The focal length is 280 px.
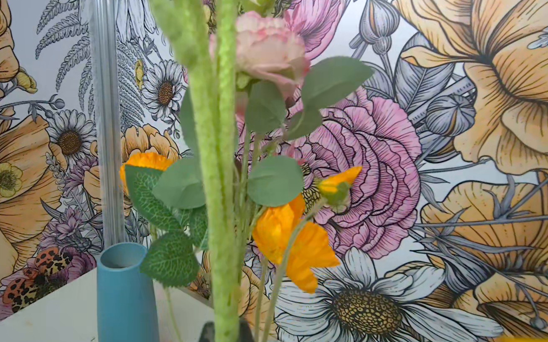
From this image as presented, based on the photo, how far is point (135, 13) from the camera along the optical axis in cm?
55.9

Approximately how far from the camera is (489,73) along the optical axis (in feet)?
1.270

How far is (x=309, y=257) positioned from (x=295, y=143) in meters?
0.313

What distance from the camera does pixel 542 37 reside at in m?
0.365

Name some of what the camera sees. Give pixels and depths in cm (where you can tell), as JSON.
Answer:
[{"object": "fuzzy pale green stem", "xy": [224, 293], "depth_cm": 8.0}, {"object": "pink bloom", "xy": [266, 49]}]

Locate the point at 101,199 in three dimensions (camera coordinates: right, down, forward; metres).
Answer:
(-0.452, 0.069, 0.670)

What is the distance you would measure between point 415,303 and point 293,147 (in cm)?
29.2

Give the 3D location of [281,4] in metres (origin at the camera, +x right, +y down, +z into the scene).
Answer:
(0.008, -0.246, 0.457)

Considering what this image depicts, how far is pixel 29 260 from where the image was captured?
0.531 metres

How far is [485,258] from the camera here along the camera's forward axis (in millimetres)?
428

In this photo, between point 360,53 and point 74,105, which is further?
point 74,105

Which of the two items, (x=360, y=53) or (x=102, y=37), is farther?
(x=102, y=37)

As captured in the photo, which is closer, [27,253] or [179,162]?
[179,162]

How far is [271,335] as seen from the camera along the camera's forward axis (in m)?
0.594

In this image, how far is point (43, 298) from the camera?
527 mm

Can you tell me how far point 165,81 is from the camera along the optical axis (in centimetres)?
56.9

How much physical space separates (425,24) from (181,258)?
40.7 cm

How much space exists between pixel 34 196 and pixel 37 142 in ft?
0.358
